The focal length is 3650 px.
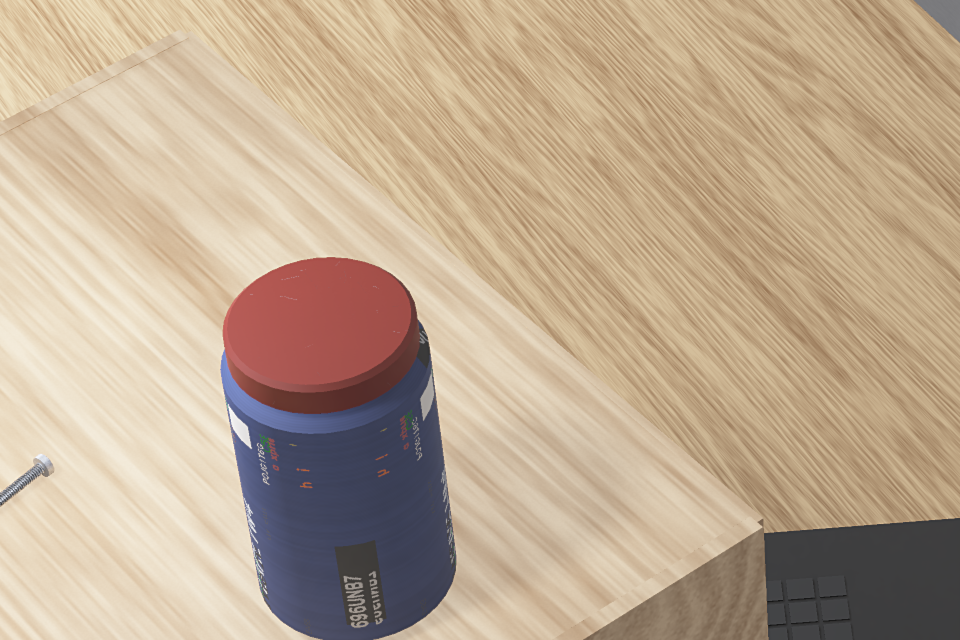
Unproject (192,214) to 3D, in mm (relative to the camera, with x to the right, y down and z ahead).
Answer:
(-126, -46, 1602)

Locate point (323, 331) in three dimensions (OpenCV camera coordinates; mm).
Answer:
(-57, 4, 1335)

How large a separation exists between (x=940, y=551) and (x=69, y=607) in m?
0.89

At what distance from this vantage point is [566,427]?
1487 millimetres

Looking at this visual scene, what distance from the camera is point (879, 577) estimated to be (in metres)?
2.19

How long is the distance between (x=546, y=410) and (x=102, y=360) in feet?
0.63

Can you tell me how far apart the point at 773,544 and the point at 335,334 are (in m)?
0.93

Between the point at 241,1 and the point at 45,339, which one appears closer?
the point at 45,339

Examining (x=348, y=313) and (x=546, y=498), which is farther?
(x=546, y=498)

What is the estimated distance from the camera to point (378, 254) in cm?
157.3

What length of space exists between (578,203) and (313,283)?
113.5 cm

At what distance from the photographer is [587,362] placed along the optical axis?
2.37 meters

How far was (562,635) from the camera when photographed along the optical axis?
1.41 metres

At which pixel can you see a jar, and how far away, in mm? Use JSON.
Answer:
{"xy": [338, 448], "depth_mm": 1331}

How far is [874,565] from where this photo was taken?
7.224 ft

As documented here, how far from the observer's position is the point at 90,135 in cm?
164.7

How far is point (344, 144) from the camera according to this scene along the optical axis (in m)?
2.54

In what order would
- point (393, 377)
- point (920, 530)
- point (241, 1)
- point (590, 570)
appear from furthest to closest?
point (241, 1), point (920, 530), point (590, 570), point (393, 377)
